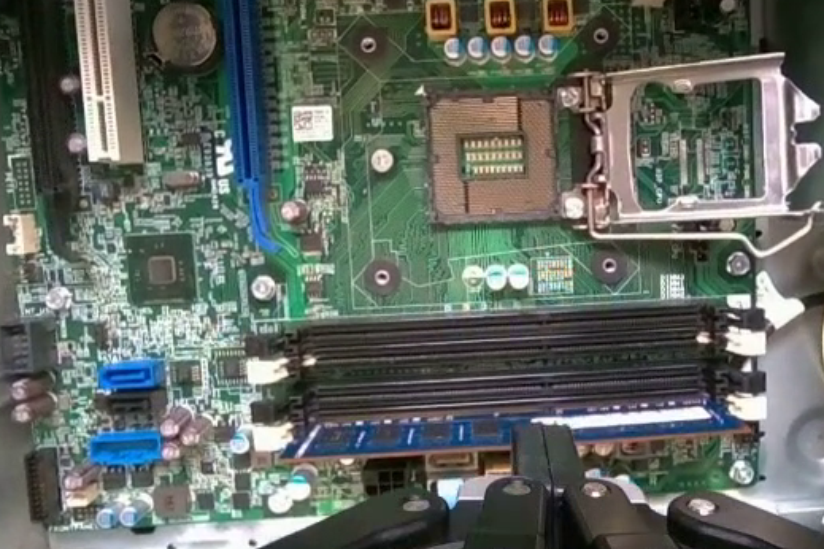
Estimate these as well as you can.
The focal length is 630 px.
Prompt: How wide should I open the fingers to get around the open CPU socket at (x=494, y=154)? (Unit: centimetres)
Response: 5.4 centimetres.

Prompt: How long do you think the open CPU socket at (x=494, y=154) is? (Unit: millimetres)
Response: 117 millimetres.

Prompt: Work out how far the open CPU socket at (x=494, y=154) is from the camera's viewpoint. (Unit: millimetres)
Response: 205 millimetres.

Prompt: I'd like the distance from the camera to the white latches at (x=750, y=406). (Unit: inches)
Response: 7.7 inches.

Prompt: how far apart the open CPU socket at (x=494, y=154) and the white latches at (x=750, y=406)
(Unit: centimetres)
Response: 11.4 centimetres.

